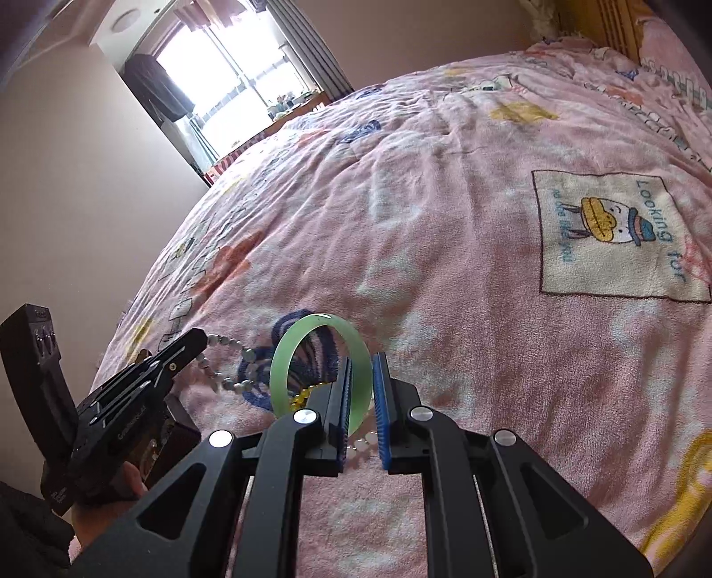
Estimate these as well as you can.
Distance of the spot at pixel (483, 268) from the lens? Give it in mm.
197 mm
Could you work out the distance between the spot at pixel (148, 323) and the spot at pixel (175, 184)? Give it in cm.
169 cm
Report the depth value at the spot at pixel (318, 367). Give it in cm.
23 cm
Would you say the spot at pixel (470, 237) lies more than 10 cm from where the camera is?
yes
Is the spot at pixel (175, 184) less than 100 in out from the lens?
yes
